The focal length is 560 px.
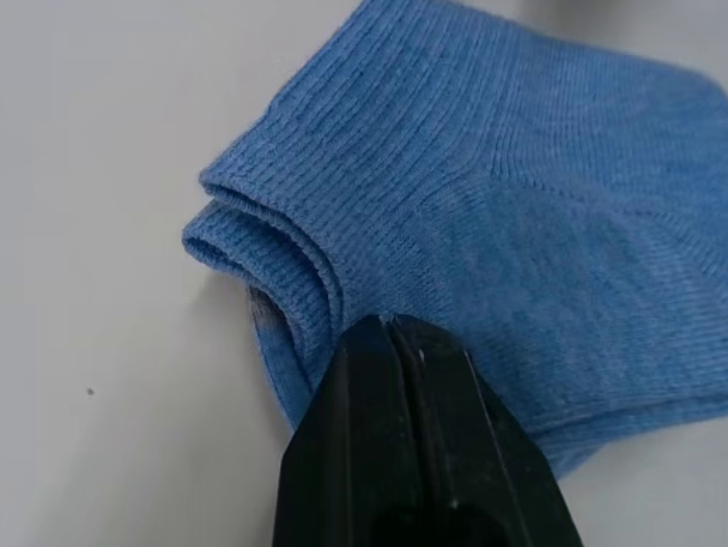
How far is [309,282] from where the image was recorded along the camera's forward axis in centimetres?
9.4

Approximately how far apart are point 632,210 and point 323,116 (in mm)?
62

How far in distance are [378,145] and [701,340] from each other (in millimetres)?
65

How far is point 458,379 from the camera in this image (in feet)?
0.23

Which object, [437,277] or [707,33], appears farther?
[707,33]

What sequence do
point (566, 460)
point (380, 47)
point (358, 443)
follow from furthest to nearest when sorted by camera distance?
point (380, 47)
point (566, 460)
point (358, 443)

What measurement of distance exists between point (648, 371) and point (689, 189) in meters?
0.05

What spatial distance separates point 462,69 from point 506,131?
0.02m

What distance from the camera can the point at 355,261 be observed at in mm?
96

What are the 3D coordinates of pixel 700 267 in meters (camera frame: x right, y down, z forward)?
(0.060, -0.001, 0.102)

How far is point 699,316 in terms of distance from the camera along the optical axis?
95 mm

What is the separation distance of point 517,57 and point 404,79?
0.03 m

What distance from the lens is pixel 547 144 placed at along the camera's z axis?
118mm

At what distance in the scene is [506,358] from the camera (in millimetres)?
93

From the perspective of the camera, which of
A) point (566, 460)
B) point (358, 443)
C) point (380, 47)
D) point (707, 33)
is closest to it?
point (358, 443)

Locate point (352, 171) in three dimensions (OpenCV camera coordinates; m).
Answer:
(-0.002, -0.019, 0.102)

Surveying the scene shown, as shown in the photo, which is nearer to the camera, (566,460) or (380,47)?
(566,460)

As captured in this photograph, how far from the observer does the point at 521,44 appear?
0.13m

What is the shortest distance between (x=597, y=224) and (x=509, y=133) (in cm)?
2.7

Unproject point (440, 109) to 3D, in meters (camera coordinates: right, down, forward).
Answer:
(0.015, -0.034, 0.115)

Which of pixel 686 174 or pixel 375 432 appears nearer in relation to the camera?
pixel 375 432

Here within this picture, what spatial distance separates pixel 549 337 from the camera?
0.09 meters

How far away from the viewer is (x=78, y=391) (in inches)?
4.13
